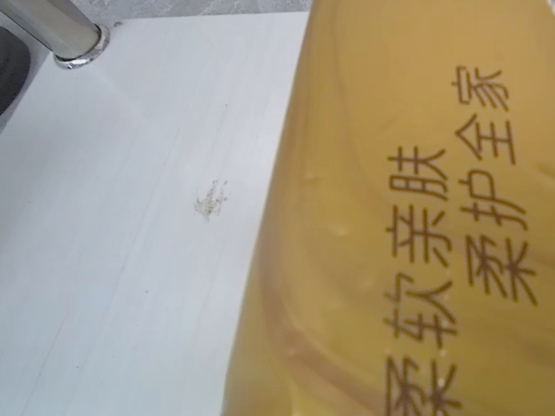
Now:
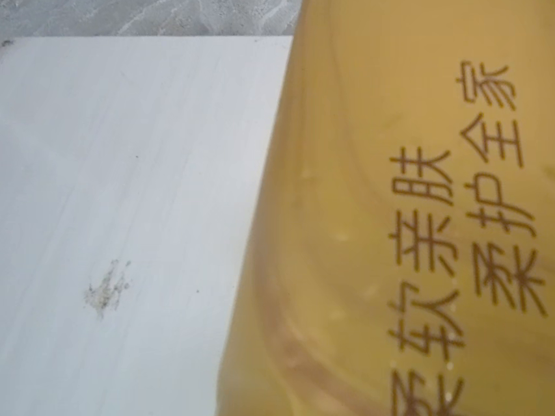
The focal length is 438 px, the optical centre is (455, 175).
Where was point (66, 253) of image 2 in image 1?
[176, 178]
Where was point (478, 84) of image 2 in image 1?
moved
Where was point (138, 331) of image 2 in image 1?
[236, 231]
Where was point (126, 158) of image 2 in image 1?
[218, 107]
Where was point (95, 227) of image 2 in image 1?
[197, 158]
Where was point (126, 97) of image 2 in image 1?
[215, 62]
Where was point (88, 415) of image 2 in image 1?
[202, 290]
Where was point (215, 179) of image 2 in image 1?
hidden
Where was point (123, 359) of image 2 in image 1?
[226, 251]
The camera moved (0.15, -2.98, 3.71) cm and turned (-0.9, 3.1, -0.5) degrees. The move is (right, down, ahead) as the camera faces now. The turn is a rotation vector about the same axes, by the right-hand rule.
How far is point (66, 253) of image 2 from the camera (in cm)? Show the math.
In image 1: (176, 178)
Lens distortion: small, but non-square pixels can throw off triangulation
Depth ≈ 16.0 cm
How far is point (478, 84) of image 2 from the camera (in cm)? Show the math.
In image 1: it moved, so can't triangulate
Depth ≈ 7.6 cm
